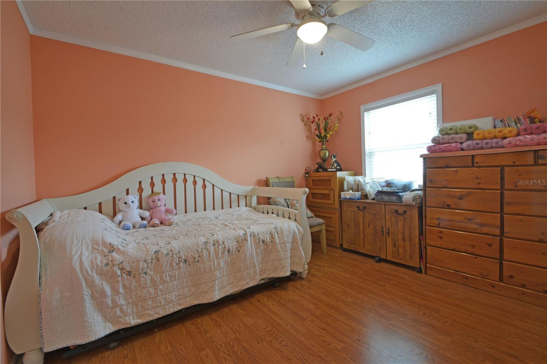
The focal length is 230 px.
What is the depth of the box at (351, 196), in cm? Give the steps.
Endpoints: (340, 195), (361, 195)
True size ≈ 28.5 cm
Size in pixels = 361 - 340 = 21 px
Distance from the camera = focal length · true size / size in pixels = 230 · 28.5 / 21 = 312.1 cm
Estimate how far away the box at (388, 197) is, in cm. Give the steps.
Endpoints: (374, 196), (402, 198)
True size ≈ 33.9 cm
Size in pixels = √((402 - 374)² + (198 - 196)²) = 28 px
Distance from the camera = focal length · true size / size in pixels = 230 · 33.9 / 28 = 278.5 cm
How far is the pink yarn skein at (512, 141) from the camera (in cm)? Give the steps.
Endpoints: (503, 144), (521, 140)
True size ≈ 16.1 cm
Size in pixels = √((521 - 503)² + (144 - 140)²) = 18 px
Distance from the camera = focal length · true size / size in pixels = 230 · 16.1 / 18 = 205.7 cm
